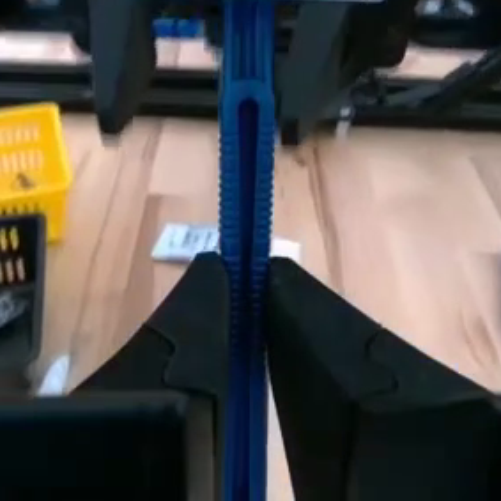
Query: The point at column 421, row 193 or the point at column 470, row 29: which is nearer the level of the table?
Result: The point at column 421, row 193 is lower.
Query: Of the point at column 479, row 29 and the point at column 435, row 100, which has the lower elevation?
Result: It's the point at column 435, row 100.
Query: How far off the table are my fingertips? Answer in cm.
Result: The tips are 20.6 centimeters up.
